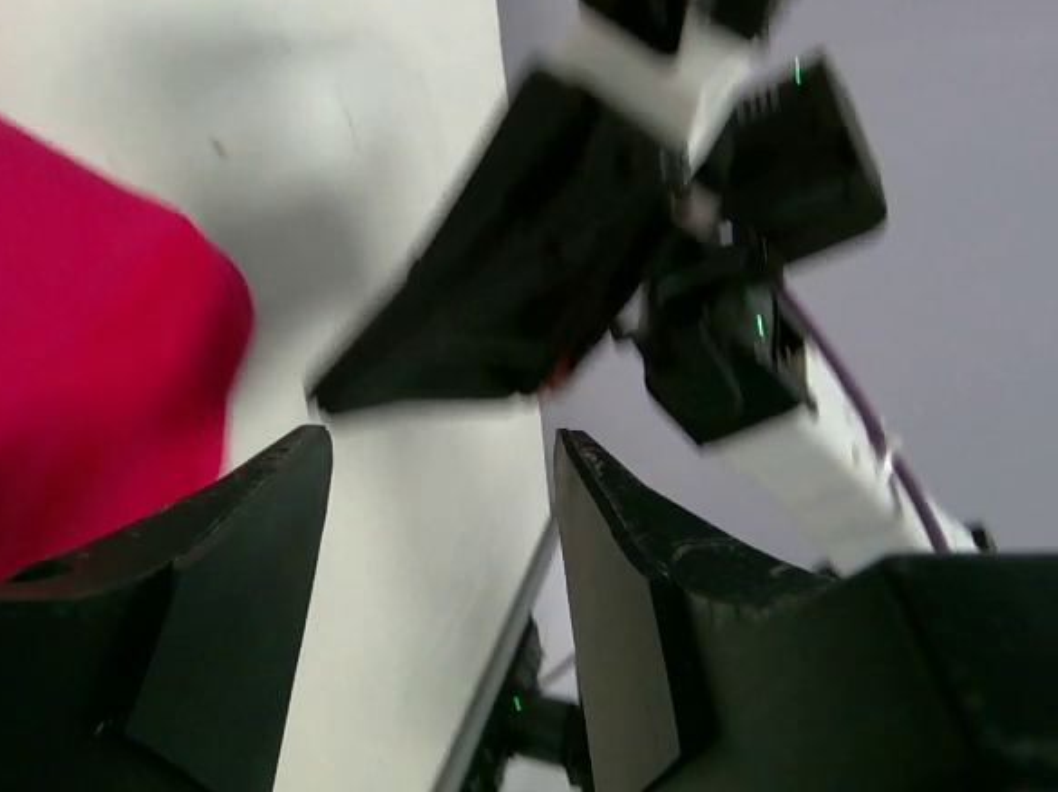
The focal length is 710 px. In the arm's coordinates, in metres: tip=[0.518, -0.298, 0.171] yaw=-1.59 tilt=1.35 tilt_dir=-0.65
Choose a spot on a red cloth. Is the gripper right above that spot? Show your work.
Red cloth: at (75, 322)
Going straight down, the gripper lands at: (58, 429)
Gap right in the image ≈ 0.002 m
Gap up in the image ≈ 0.029 m
Image right, in the arm's axes = (cos(yaw), sin(yaw)) = (cos(-1.59), sin(-1.59)) = (-0.019, -1.000)
Image up, in the arm's axes = (-sin(yaw), cos(yaw)) = (1.000, -0.019)
Move = gap right · image right + gap up · image up = 0.002 · (-0.019, -1.000) + 0.029 · (1.000, -0.019) = (0.029, -0.003) m
New position = tip + move = (0.518, -0.298) + (0.029, -0.003) = (0.547, -0.301) m
Distance to move = √(0.029² + (-0.003)²) = 0.029 m
Lined up (within 0.02 m)? 0.029 ≥ 0.02, so no
